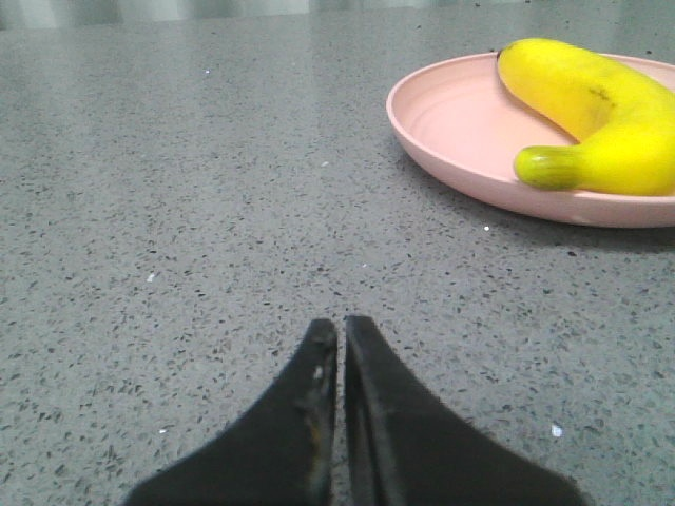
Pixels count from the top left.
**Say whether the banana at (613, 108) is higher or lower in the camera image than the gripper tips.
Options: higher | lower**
higher

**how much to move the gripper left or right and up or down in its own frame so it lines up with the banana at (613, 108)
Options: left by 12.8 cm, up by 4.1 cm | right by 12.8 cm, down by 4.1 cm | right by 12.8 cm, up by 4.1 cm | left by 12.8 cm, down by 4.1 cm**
right by 12.8 cm, up by 4.1 cm

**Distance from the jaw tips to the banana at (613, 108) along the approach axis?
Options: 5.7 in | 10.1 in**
5.7 in

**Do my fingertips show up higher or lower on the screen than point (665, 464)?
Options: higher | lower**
higher

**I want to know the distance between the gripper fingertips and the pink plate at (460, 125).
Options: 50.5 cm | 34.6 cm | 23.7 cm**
23.7 cm

